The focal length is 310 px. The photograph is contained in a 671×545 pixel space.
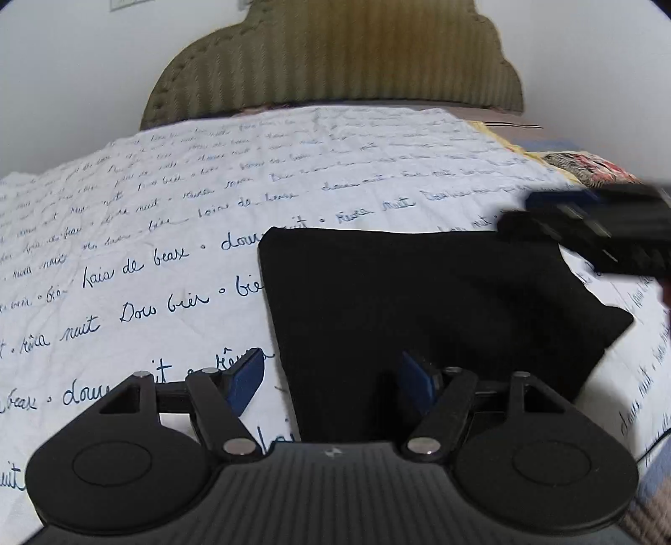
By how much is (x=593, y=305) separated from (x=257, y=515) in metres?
0.320

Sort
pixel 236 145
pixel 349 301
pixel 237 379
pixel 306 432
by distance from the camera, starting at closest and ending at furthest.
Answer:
1. pixel 237 379
2. pixel 306 432
3. pixel 349 301
4. pixel 236 145

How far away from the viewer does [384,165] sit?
1.476 ft

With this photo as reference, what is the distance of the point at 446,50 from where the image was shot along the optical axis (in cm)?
113.8

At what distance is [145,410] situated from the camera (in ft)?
0.229

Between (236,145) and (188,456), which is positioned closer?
(188,456)

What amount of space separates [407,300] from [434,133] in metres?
0.554

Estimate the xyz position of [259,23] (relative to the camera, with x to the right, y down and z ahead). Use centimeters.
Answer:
(-24.6, -86.6, 77.6)

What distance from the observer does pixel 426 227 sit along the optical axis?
1.066 feet

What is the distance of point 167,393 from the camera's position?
0.086m

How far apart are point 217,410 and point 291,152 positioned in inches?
18.59

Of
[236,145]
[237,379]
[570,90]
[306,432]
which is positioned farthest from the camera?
[570,90]

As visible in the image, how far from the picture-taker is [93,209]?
349mm

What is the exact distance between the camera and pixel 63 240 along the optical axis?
11.67 inches

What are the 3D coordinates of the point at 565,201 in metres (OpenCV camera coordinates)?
(0.149, -0.050, 0.156)

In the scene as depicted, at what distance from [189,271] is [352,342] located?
15.6cm

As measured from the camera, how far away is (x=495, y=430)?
60 mm

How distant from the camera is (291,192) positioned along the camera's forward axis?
0.371 meters

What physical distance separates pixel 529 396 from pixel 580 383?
16.2cm

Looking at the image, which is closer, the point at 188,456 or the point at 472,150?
the point at 188,456

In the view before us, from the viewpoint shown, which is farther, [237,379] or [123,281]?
[123,281]

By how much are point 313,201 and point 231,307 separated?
0.174 meters

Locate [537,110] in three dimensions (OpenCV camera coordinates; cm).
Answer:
(136.5, -112.8, 154.2)
